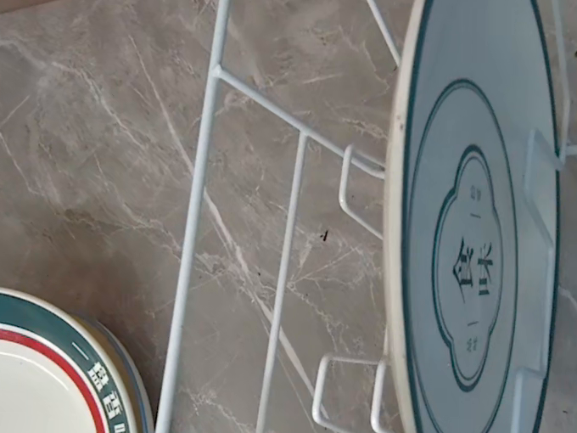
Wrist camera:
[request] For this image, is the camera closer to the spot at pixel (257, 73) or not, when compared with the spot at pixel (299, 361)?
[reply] No
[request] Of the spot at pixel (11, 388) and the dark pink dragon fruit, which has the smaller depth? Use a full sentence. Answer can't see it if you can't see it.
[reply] can't see it
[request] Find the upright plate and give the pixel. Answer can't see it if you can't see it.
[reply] (473, 216)
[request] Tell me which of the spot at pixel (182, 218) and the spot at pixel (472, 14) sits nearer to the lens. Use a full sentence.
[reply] Between the spot at pixel (182, 218) and the spot at pixel (472, 14), the lens is nearest to the spot at pixel (472, 14).
